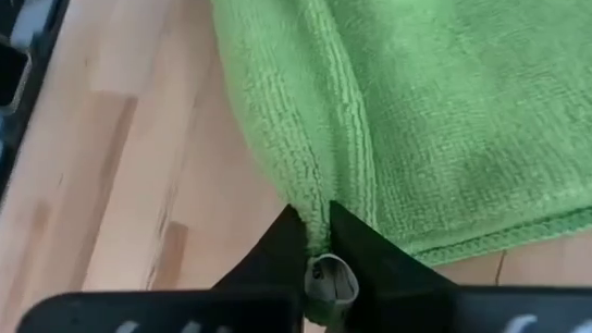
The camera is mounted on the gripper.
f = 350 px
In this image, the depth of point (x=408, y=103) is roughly 5.0 in.
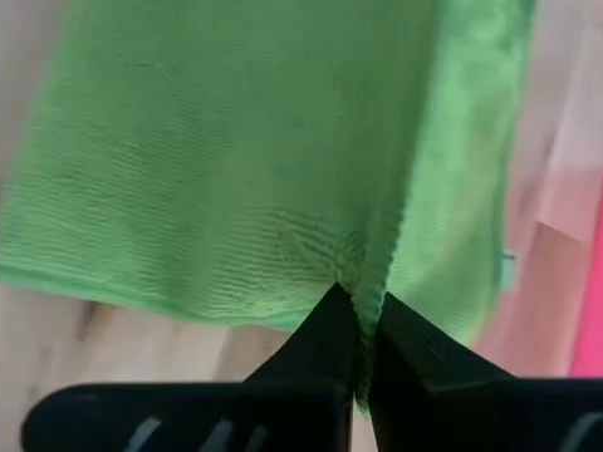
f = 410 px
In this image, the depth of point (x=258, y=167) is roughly 6.5 in.
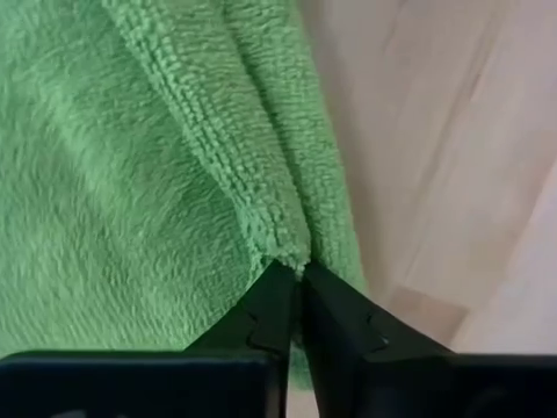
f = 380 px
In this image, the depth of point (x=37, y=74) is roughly 3.7 in.
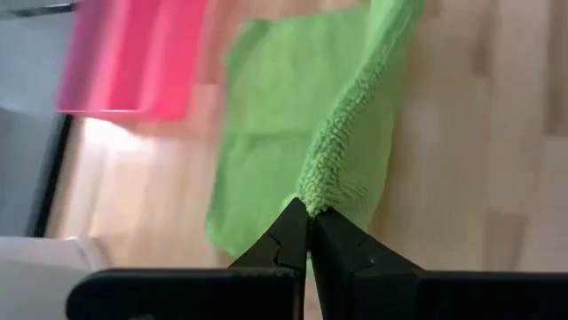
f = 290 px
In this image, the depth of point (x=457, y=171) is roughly 9.9 in.
